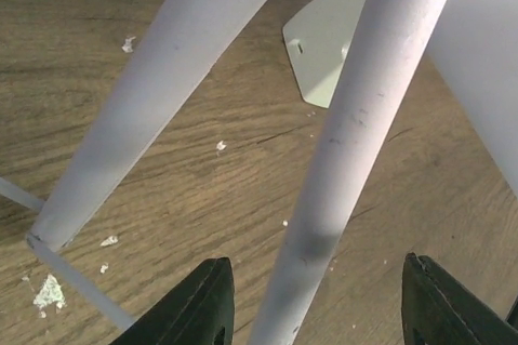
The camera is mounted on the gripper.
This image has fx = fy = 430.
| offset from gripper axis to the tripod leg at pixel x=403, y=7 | 14 mm to the right, 60 mm up |
